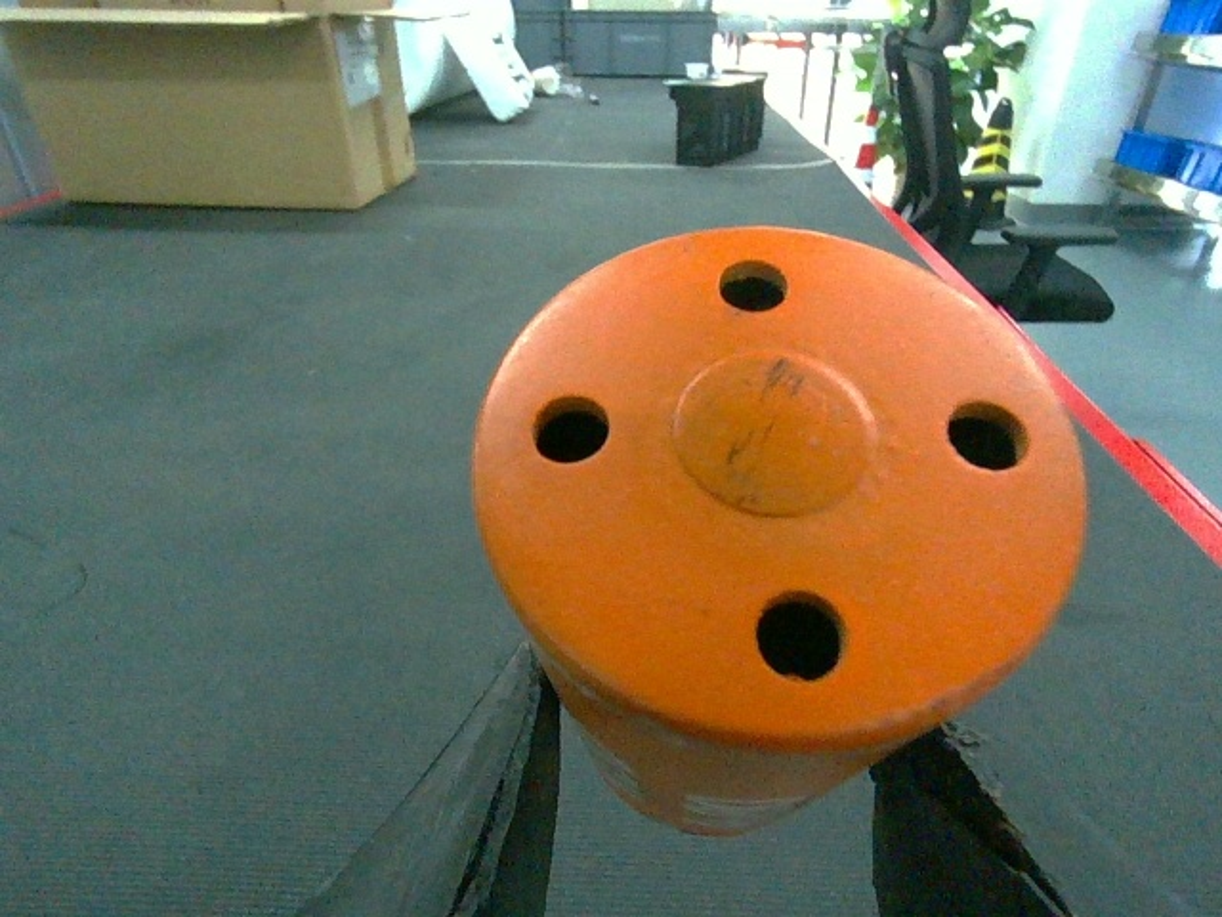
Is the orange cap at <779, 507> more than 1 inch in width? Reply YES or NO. YES
